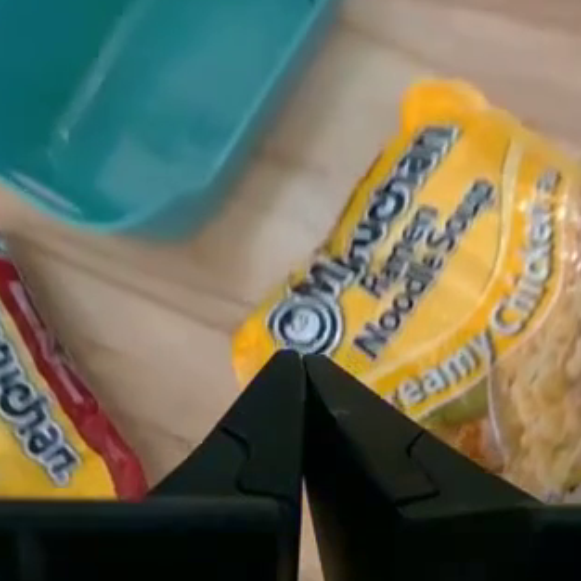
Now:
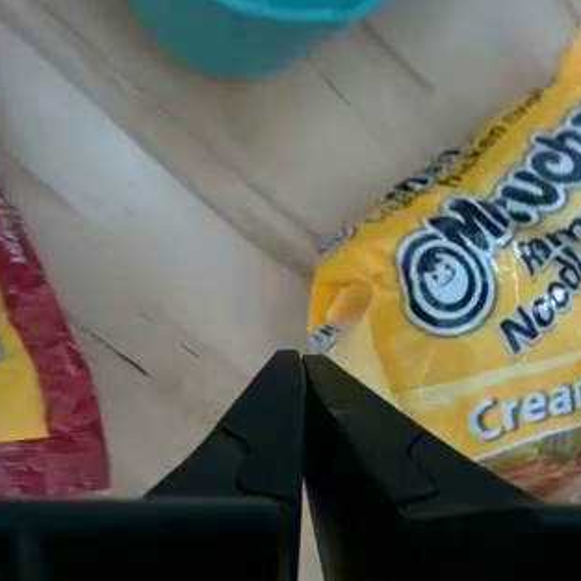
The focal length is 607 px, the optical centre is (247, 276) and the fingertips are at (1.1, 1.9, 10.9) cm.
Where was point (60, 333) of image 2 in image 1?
[111, 436]
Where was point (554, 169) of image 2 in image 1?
[382, 212]
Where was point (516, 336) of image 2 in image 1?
[369, 346]
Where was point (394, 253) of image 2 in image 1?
[265, 322]
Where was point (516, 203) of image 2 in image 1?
[358, 248]
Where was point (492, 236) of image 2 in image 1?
[338, 281]
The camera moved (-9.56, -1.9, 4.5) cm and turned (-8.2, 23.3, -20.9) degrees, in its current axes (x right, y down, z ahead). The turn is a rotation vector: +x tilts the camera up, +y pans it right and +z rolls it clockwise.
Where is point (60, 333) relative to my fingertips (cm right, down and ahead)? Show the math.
Same point in image 1: (111, 436)
Lens distortion: small
Corrected for the turn = (111, 436) rotated by (8.2, -23.3, 20.9) degrees = (-226, 250)
Shift in x = -226 - 60 = -286 px
Pixels from centre = -226 - 247 = -473 px
Depth = (focal length · move right - pixels from centre · move ahead) / shift = (607 · (-9.56) - (-473) · 4.5) / (-286) = (-5802.92 - (-2128.5)) / (-286) = -3674.42 / (-286) = 12.8 cm
Right of the camera = (x - centre x) · depth / focal length = (60 - 247) · 12.8 / 607 = -3.9 cm
Down from the camera = (y - centre y) · depth / focal length = (333 - 276) · 12.8 / 607 = 1.2 cm
Offset = (right, down, depth) - fingertips = (-3.9, 1.2, 12.8) - (1.1, 1.9, 10.9) = (-5.0, -0.7, 1.9) cm
Would closing now pinch that exact spot? no
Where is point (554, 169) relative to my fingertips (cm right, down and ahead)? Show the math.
Same point in image 1: (382, 212)
Lens distortion: small
Corrected for the turn = (382, 212) rotated by (8.2, -23.3, 20.9) degrees = (167, 133)
Shift in x = 167 - 554 = -387 px
Pixels from centre = 167 - 247 = -80 px
Depth = (focal length · move right - pixels from centre · move ahead) / shift = (607 · (-9.56) - (-80) · 4.5) / (-387) = (-5802.92 - (-360)) / (-387) = -5442.92 / (-387) = 14.1 cm
Right of the camera = (x - centre x) · depth / focal length = (554 - 247) · 14.1 / 607 = 7.1 cm
Down from the camera = (y - centre y) · depth / focal length = (169 - 276) · 14.1 / 607 = -2.5 cm
Offset = (right, down, depth) - fingertips = (7.1, -2.5, 14.1) - (1.1, 1.9, 10.9) = (6.0, -4.4, 3.2) cm
Would closing now pinch that exact spot? no
